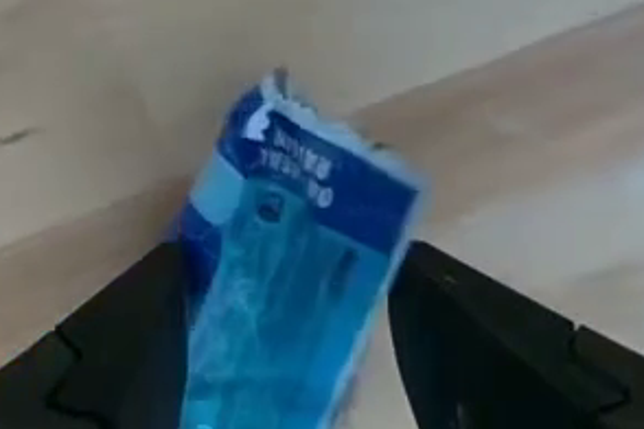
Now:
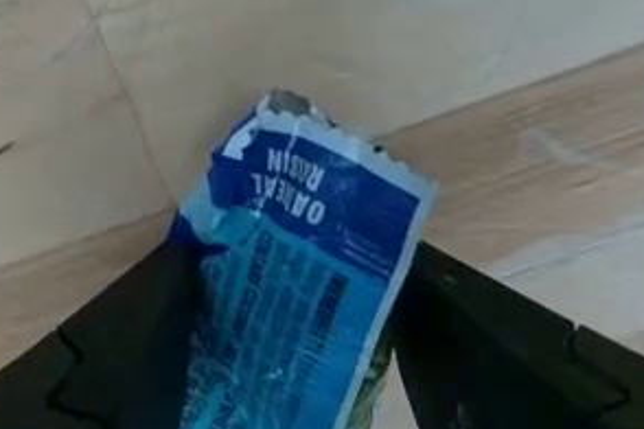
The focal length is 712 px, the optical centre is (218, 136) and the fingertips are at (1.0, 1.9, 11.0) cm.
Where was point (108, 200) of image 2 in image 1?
[117, 174]
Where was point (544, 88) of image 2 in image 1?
[492, 69]
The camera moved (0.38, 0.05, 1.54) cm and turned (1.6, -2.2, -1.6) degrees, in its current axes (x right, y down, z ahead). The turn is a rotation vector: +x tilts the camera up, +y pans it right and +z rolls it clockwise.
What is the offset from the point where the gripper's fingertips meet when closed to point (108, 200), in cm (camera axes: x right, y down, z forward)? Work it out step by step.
Same point in image 1: (117, 174)
Lens distortion: small
Corrected for the turn = (117, 174) rotated by (-1.6, 2.2, 1.6) degrees = (143, 191)
Disparity in x = 143 - 108 = 35 px
Pixels from centre = 143 - 218 = -75 px
Depth = (focal length * move right - pixels from centre * move ahead) / disparity = (712 * 0.38 - (-75) * 1.54) / 35 = (270.56 - (-115.5)) / 35 = 386.06 / 35 = 11.0 cm
Right of the camera = (x - centre x) * depth / focal length = (108 - 218) * 11.0 / 712 = -1.7 cm
Down from the camera = (y - centre y) * depth / focal length = (200 - 136) * 11.0 / 712 = 1.0 cm
From the fingertips = (right, down, depth) - fingertips = (-1.7, 1.0, 11.0) - (1.0, 1.9, 11.0) = (-2.7, -0.9, 0.0) cm
Would the fingertips close on that exact spot? maybe
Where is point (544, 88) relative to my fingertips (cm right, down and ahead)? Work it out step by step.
Same point in image 1: (492, 69)
Lens distortion: small
Corrected for the turn = (492, 69) rotated by (-1.6, 2.2, 1.6) degrees = (525, 96)
Disparity in x = 525 - 544 = -19 px
Pixels from centre = 525 - 218 = 307 px
Depth = (focal length * move right - pixels from centre * move ahead) / disparity = (712 * 0.38 - 307 * 1.54) / (-19) = (270.56 - 472.78) / (-19) = -202.22 / (-19) = 10.6 cm
Right of the camera = (x - centre x) * depth / focal length = (544 - 218) * 10.6 / 712 = 4.9 cm
Down from the camera = (y - centre y) * depth / focal length = (88 - 136) * 10.6 / 712 = -0.7 cm
From the fingertips = (right, down, depth) - fingertips = (4.9, -0.7, 10.6) - (1.0, 1.9, 11.0) = (3.9, -2.6, -0.4) cm
Would the fingertips close on that exact spot? no
